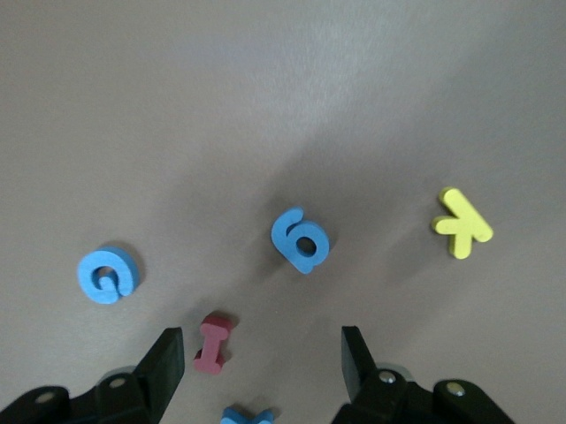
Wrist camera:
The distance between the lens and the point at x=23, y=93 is 7.0 inches.
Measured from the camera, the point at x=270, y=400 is 8.2 inches away.
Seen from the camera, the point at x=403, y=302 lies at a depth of 7.4 inches.
